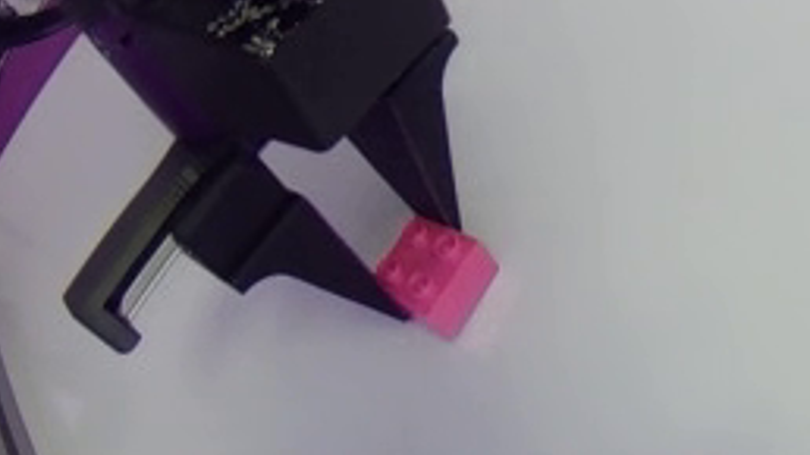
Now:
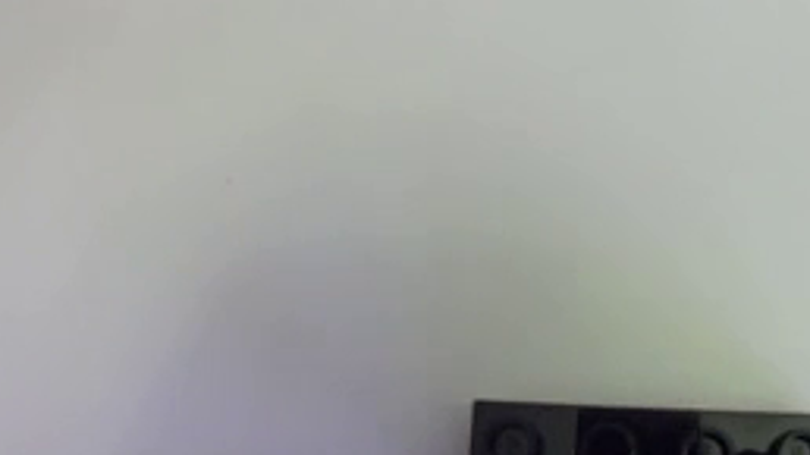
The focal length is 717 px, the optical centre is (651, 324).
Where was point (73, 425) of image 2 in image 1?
out of view
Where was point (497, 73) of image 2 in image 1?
out of view
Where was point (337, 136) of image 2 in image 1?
out of view
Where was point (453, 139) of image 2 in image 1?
out of view
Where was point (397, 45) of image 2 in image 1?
out of view
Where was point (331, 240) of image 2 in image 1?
out of view
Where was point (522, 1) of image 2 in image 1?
out of view
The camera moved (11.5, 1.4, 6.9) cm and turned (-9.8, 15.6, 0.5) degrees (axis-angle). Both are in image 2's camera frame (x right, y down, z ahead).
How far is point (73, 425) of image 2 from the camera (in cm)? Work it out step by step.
In image 1: out of view, so can't triangulate
Depth by eye ≈ 13.3 cm
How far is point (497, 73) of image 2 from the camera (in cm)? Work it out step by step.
In image 1: out of view, so can't triangulate
Depth by eye ≈ 15.0 cm
